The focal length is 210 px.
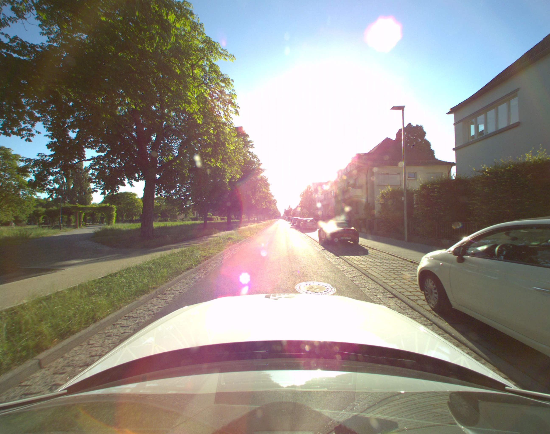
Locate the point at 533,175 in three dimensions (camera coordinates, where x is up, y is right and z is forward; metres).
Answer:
(1.08, 7.03, 5.68)

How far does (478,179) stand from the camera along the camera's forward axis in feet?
23.2

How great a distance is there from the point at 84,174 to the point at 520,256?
1676 centimetres

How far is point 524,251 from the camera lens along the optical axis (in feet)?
7.12

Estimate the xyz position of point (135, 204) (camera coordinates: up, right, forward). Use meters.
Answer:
(2.63, -34.72, 49.85)

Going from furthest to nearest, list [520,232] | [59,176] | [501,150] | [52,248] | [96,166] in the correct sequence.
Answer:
[96,166]
[59,176]
[52,248]
[501,150]
[520,232]

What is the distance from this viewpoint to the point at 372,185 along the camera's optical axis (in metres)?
24.2

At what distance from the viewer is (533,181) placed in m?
5.68

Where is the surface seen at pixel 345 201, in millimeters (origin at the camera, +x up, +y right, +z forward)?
(2223, 10124, 31391)

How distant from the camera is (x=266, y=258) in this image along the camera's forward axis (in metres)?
7.76

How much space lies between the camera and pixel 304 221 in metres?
24.7

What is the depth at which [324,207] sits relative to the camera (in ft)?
150

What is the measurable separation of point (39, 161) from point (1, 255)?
5973mm

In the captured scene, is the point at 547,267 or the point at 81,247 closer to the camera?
the point at 547,267

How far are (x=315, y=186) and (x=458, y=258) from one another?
2302 inches

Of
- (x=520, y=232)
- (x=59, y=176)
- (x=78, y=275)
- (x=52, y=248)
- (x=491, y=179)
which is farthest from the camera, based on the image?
(x=59, y=176)

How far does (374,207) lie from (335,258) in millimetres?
18928

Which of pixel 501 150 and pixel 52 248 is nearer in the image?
pixel 501 150

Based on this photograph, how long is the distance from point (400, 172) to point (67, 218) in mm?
68217

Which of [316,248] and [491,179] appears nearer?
[491,179]

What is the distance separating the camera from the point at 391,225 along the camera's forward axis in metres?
12.6

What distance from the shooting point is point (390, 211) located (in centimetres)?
1280

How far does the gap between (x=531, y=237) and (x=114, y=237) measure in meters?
19.0
